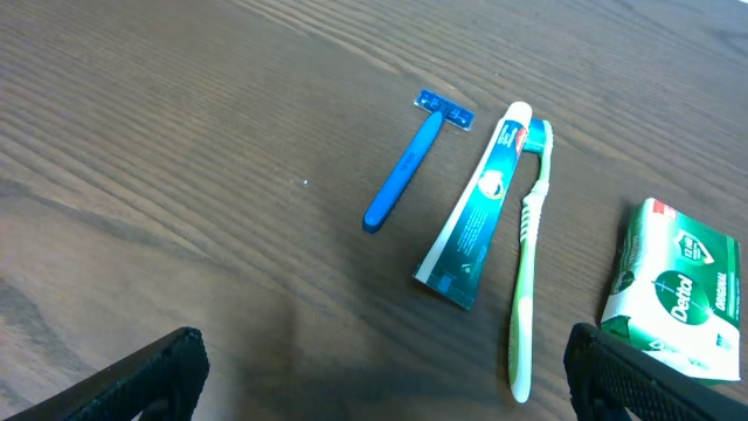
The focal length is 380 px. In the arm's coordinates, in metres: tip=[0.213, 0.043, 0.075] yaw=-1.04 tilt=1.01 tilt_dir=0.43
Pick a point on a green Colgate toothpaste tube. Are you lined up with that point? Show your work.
Green Colgate toothpaste tube: at (450, 268)
Going straight down, the gripper lands at: (340, 387)
Gap right in the picture ≈ 0.053 m
Gap up in the picture ≈ 0.057 m
Picture right, in the arm's axes = (cos(yaw), sin(yaw)) = (cos(-1.04), sin(-1.04)) = (0.506, -0.862)
Picture up, in the arm's axes = (-sin(yaw), cos(yaw)) = (0.862, 0.506)
Move = gap right × picture right + gap up × picture up = 0.053 × (0.506, -0.862) + 0.057 × (0.862, 0.506) = (0.076, -0.017) m
Target = tip + move = (0.213, 0.043) + (0.076, -0.017) = (0.289, 0.026) m
Distance to move = √(0.076² + (-0.017)²) = 0.078 m
Lined up (within 0.02 m)? 0.078 ≥ 0.02, so no
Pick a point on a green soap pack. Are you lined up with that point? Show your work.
Green soap pack: at (671, 313)
Going straight down, the gripper lands at: (340, 387)
Gap right in the picture ≈ 0.155 m
Gap up in the picture ≈ 0.033 m
Picture right, in the arm's axes = (cos(yaw), sin(yaw)) = (cos(-1.04), sin(-1.04)) = (0.506, -0.862)
Picture up, in the arm's axes = (-sin(yaw), cos(yaw)) = (0.862, 0.506)
Move = gap right × picture right + gap up × picture up = 0.155 × (0.506, -0.862) + 0.033 × (0.862, 0.506) = (0.107, -0.117) m
Target = tip + move = (0.213, 0.043) + (0.107, -0.117) = (0.320, -0.074) m
Distance to move = √(0.107² + (-0.117)²) = 0.159 m
Lined up (within 0.02 m)? 0.159 ≥ 0.02, so no
